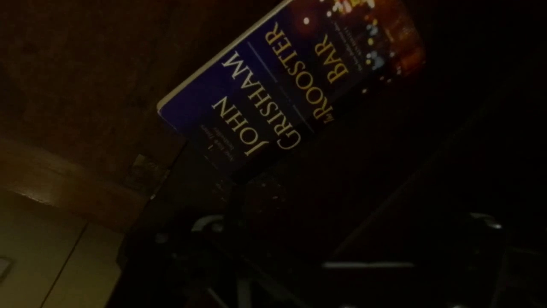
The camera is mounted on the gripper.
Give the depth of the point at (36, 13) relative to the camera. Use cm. 22.8 cm.
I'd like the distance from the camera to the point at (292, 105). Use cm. About 25.3 cm from the camera.
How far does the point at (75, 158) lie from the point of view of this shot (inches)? Approximately 11.4 in.
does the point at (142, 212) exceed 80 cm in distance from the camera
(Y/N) N.
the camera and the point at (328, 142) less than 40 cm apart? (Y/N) Y.
